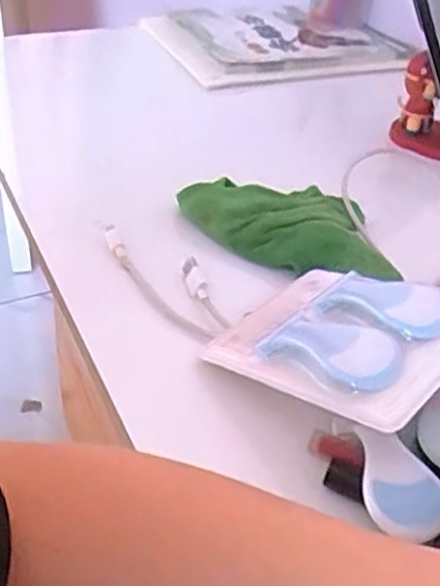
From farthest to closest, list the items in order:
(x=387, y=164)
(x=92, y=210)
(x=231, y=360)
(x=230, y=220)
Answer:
1. (x=92, y=210)
2. (x=387, y=164)
3. (x=230, y=220)
4. (x=231, y=360)

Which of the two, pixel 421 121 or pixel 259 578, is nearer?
pixel 259 578

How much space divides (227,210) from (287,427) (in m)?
0.179

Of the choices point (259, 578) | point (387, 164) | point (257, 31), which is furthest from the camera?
point (257, 31)

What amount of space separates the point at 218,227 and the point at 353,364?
17.9 centimetres

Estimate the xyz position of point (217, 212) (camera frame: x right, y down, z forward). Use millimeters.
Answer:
(-2, -58, 481)

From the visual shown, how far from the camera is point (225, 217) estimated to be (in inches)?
18.85

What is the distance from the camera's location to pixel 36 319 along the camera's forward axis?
145.8 centimetres

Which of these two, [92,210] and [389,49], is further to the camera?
[92,210]

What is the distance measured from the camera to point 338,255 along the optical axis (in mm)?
452

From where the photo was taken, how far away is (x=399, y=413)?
1.018 ft

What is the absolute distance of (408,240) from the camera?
0.661 m

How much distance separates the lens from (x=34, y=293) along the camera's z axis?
1447 millimetres

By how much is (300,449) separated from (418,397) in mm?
75

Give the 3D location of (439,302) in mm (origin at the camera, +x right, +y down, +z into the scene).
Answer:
(116, 5, 356)

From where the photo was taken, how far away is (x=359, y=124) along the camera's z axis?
1034mm

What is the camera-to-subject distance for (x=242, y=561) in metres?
0.242

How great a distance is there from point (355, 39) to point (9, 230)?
0.853m

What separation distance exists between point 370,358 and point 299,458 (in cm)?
6.9

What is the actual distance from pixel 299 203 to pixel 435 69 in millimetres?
215

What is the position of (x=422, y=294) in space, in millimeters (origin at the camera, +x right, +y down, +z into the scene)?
(108, 1, 360)

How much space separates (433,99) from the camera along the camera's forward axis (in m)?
0.609

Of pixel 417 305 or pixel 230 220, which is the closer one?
pixel 417 305
